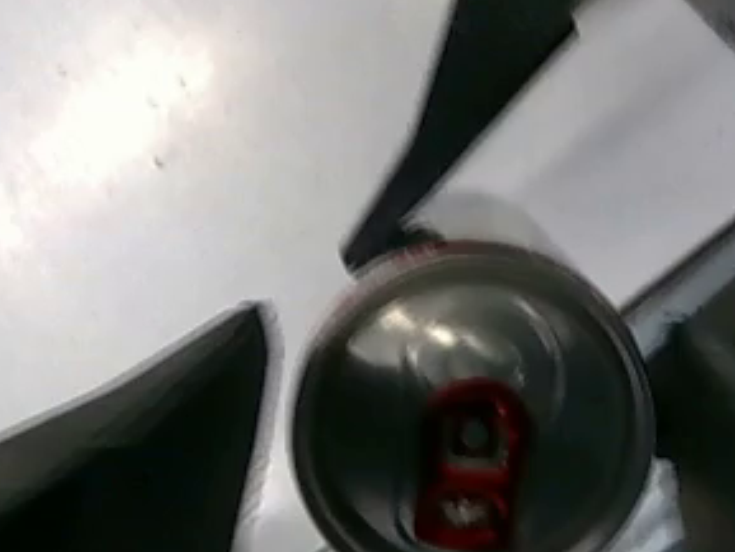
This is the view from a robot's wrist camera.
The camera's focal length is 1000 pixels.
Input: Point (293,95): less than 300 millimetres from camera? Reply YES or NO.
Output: NO
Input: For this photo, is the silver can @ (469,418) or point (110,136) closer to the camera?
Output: the silver can @ (469,418)
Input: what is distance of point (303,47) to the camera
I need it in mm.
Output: about 407 millimetres
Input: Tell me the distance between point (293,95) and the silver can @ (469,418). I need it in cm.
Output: about 28.8 centimetres
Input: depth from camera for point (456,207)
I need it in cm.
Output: about 41.6 centimetres
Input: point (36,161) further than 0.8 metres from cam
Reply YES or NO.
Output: NO
